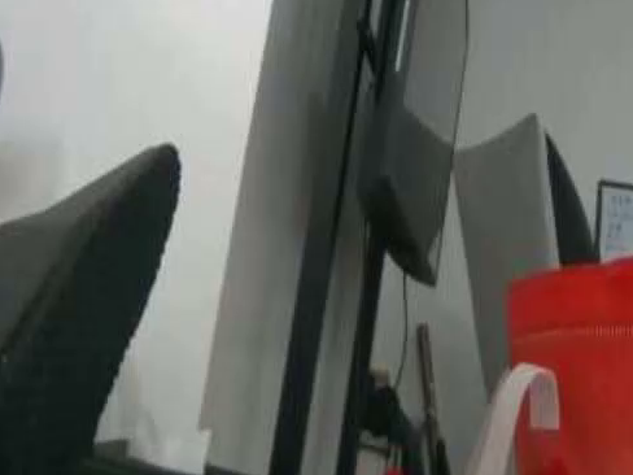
Find the depth of point (348,61).
A) 3.4 feet
B) 2.2 feet
Answer:
A) 3.4 feet
Find the depth of point (343,92).
A) 7.1 feet
B) 3.4 feet
C) 4.9 feet
D) 10.3 feet
Answer:
B) 3.4 feet
Find the depth of point (527,107).
A) 28.1 feet
B) 16.5 feet
C) 9.6 feet
D) 48.1 feet
Answer:
C) 9.6 feet
Find the depth of point (343,52).
A) 0.7 feet
B) 2.0 feet
C) 1.1 feet
D) 3.4 feet
Answer:
D) 3.4 feet
Find the depth of point (623,243).
A) 8.1 feet
B) 17.7 feet
C) 3.7 feet
Answer:
A) 8.1 feet
Find the depth of point (561,52).
A) 9.6 feet
B) 5.2 feet
Answer:
A) 9.6 feet
